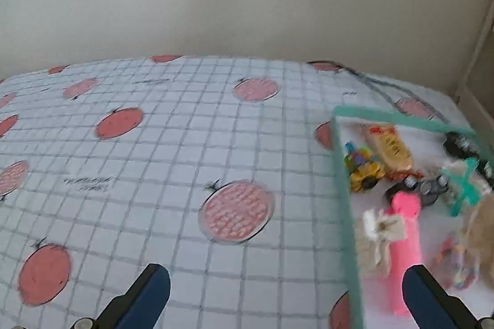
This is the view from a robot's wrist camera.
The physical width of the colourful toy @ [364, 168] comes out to 31 millimetres.
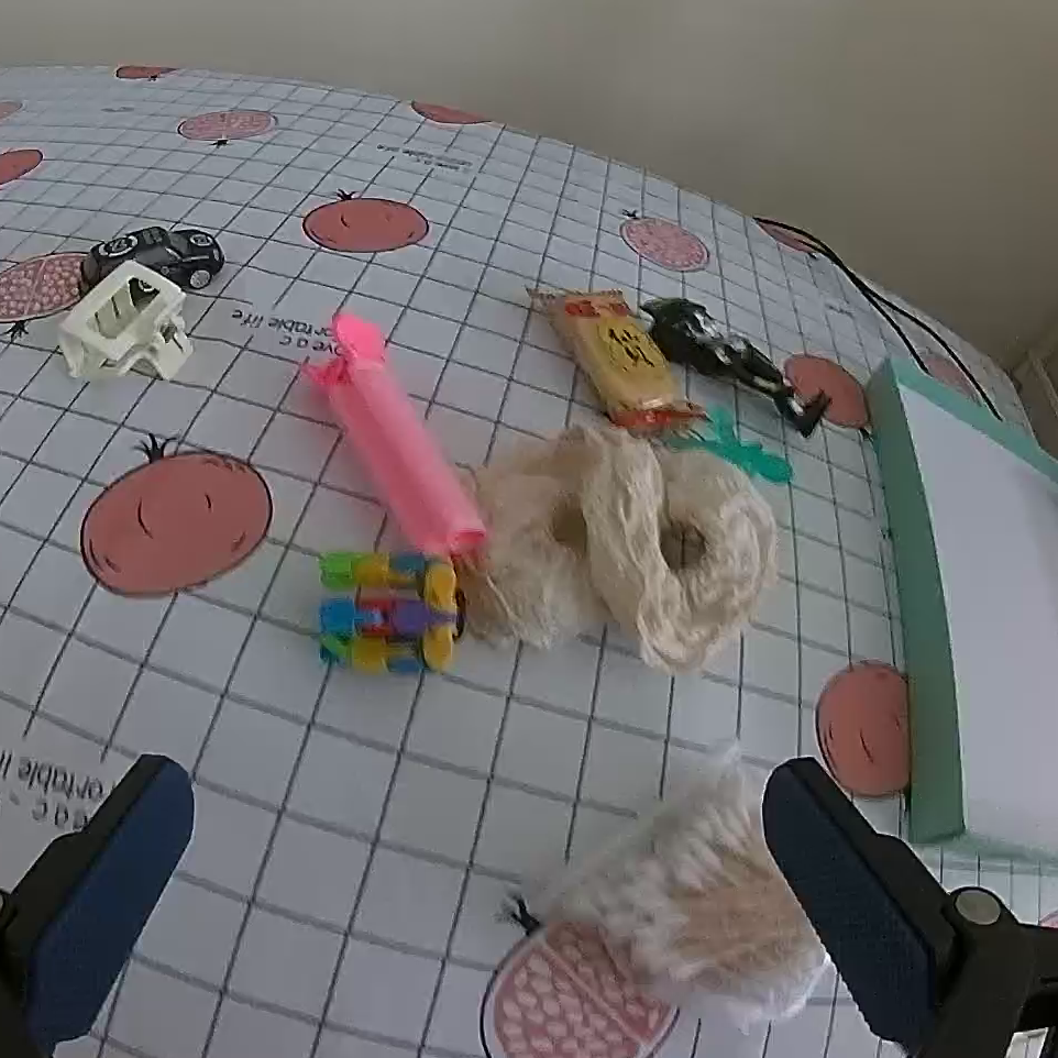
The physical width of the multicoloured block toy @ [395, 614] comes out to 41 millimetres.
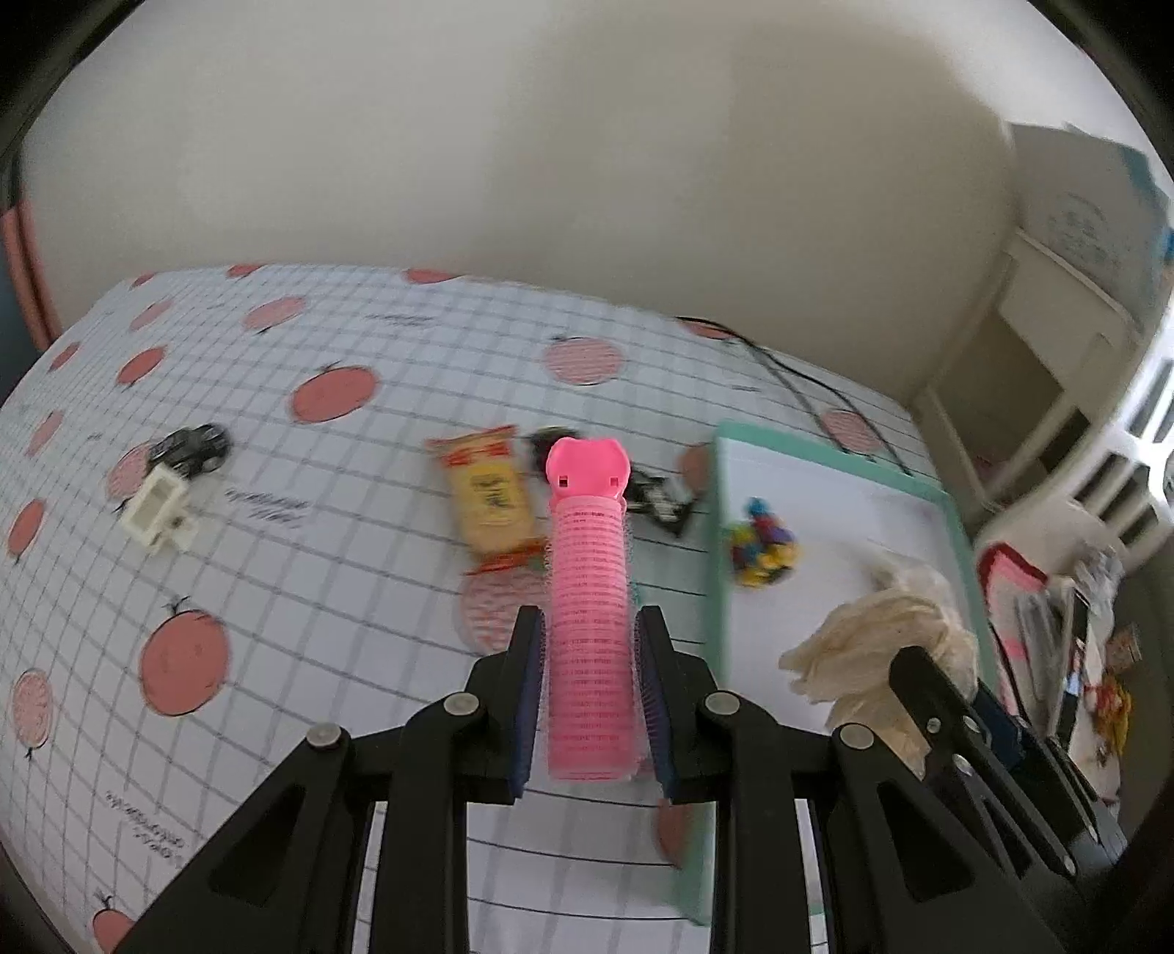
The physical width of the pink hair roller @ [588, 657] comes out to 21 millimetres.
